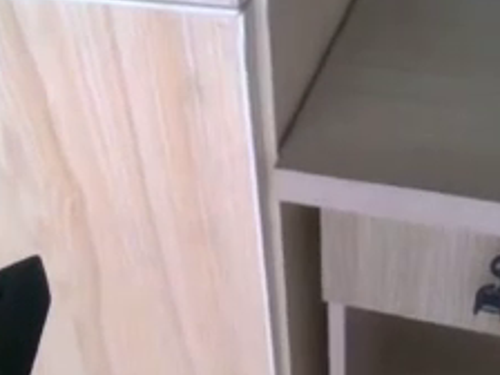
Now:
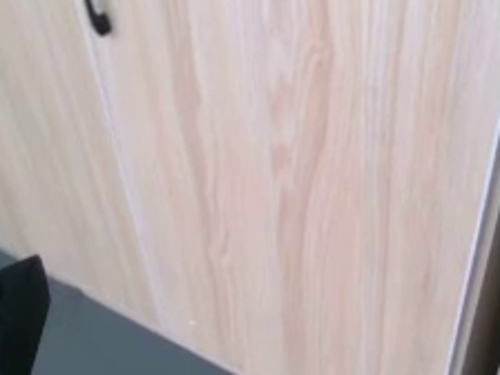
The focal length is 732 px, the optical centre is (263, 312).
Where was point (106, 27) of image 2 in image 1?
out of view
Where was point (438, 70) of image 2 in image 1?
[187, 203]
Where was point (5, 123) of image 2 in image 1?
out of view
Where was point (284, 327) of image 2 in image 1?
out of view
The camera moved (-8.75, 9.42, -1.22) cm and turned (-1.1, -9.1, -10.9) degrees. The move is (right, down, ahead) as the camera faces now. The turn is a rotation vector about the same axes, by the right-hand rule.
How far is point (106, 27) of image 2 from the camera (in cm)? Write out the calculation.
In image 1: out of view, so can't triangulate
Depth ≈ 70.1 cm
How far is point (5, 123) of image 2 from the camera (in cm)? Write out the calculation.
In image 1: out of view, so can't triangulate
Depth ≈ 93.9 cm
